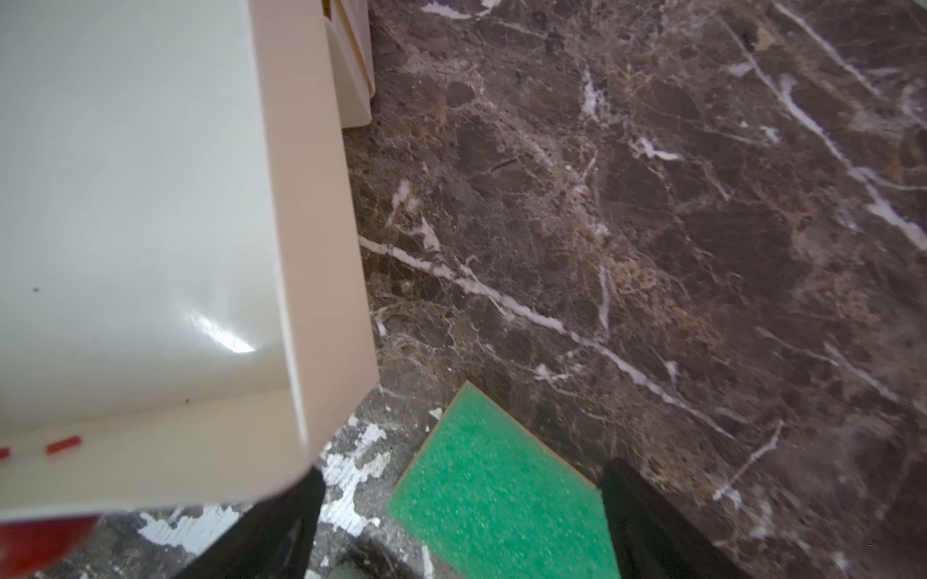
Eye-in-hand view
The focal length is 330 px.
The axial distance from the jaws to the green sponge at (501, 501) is 3.6 centimeters.
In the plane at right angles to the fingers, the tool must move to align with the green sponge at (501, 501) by 1.9 centimeters right and 6.7 centimeters down.
